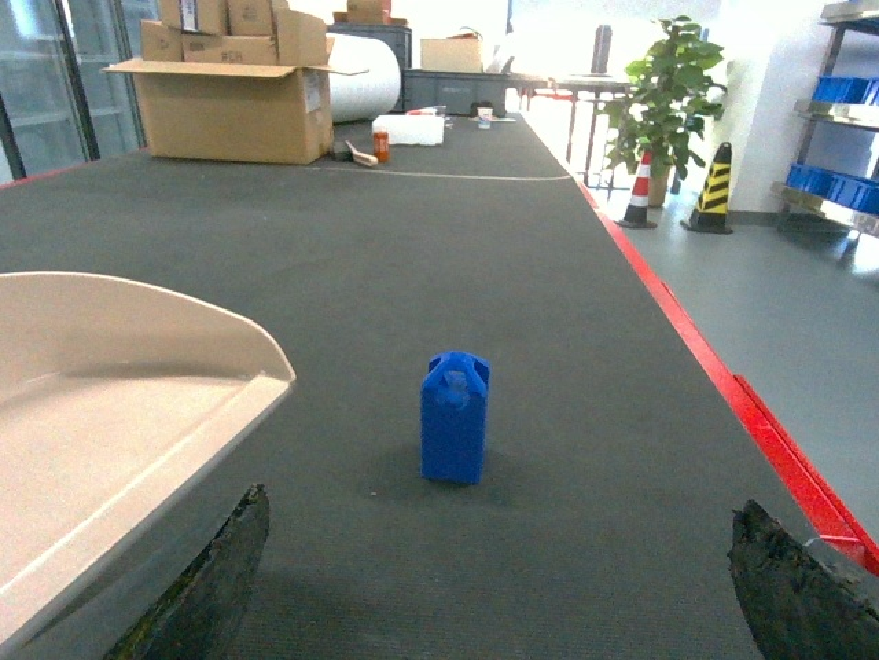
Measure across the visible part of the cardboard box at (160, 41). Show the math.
Actual span ≈ 10.1 cm
Opposite edges: (142, 41), (180, 41)
Span in the image = 180 - 142 = 38 px
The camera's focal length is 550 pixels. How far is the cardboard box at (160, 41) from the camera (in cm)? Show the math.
Distance from the camera = focal length · actual span / span in the image = 550 · 10.1 / 38 = 146.2 cm
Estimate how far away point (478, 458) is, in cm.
39.8
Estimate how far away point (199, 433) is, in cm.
26.8
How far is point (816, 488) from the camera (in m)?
0.344
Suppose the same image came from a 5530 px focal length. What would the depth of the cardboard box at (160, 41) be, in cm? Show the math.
Distance from the camera = focal length · actual span / span in the image = 5530 · 10.1 / 38 = 1469.8 cm
